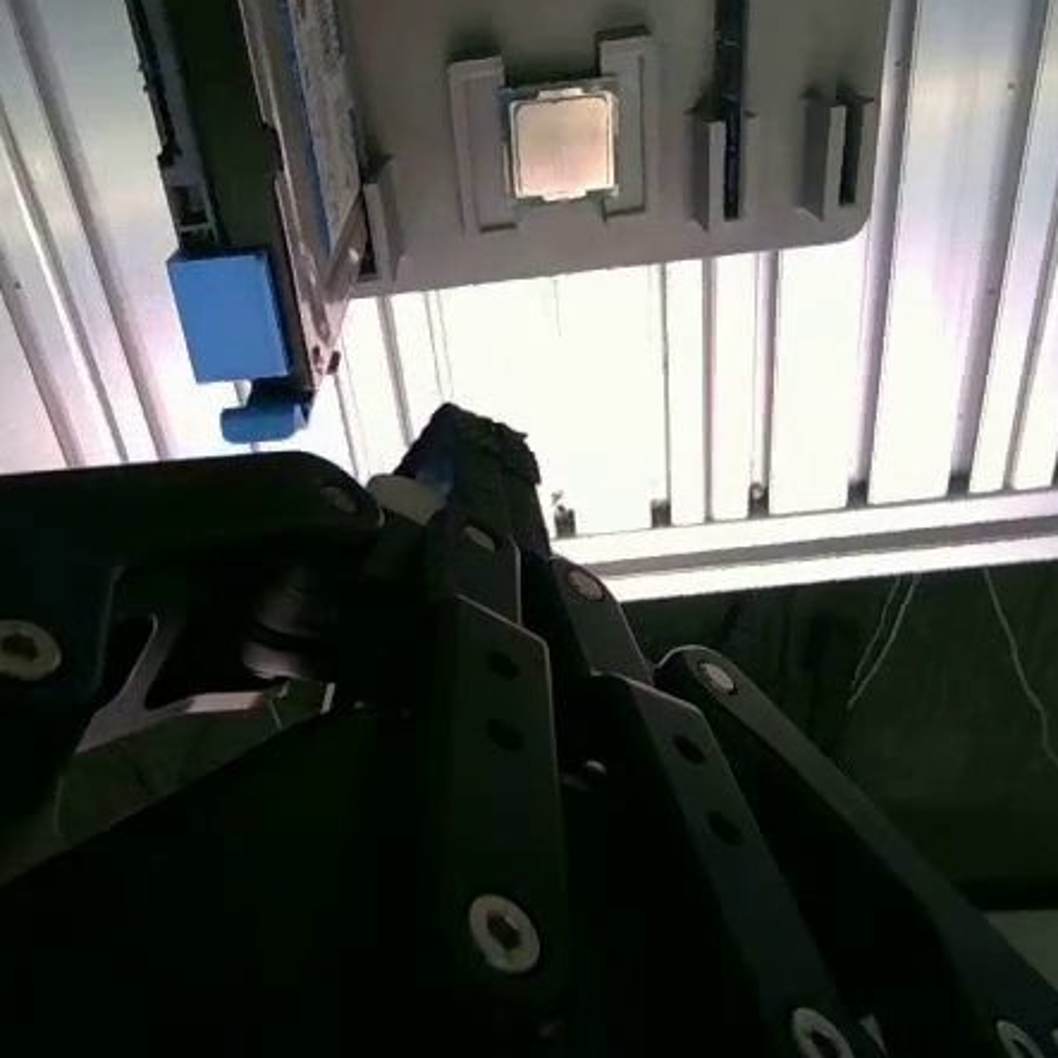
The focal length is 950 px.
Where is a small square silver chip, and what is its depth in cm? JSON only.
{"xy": [562, 127], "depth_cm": 30.0}
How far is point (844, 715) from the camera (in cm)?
151.6
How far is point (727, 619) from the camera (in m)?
1.424
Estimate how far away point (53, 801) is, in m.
0.075
